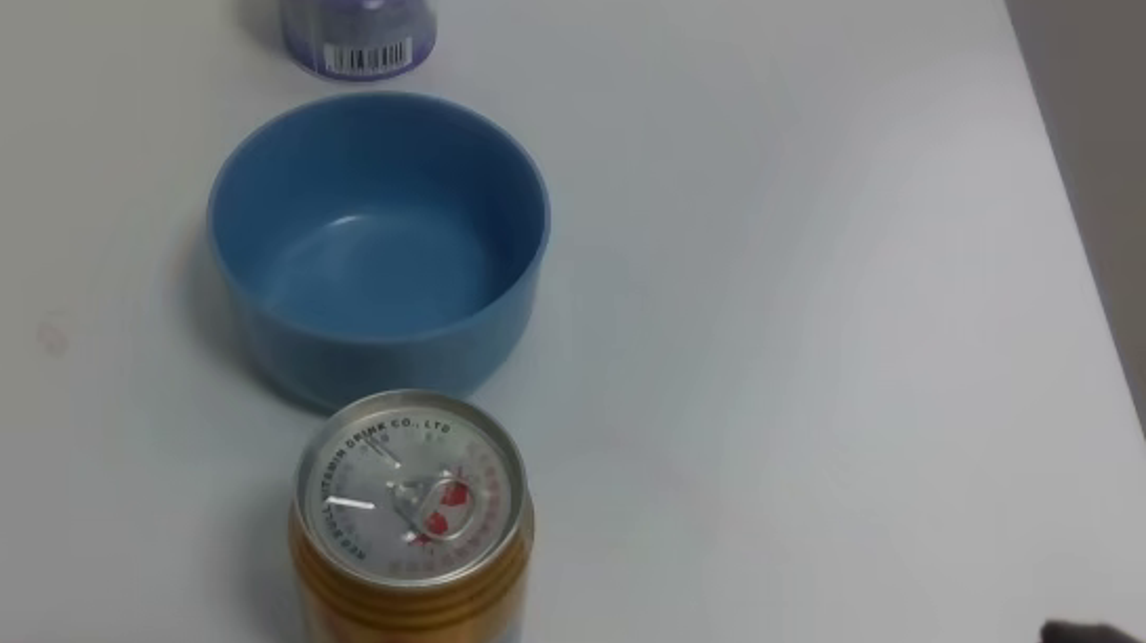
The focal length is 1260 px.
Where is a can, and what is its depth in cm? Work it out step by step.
Location: (411, 536)
Edges: (290, 546), (526, 575)
Size in pixels = √((526 - 290)² + (575 - 546)²) = 238 px
Actual size ≈ 6.1 cm
Distance from the camera = focal length × actual size / size in pixels = 1260 × 6.1 / 238 = 32.3 cm
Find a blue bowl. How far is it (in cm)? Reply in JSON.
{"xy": [377, 221], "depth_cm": 49.1}
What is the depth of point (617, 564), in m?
0.413
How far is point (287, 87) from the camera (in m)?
0.546
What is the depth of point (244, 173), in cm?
44.6
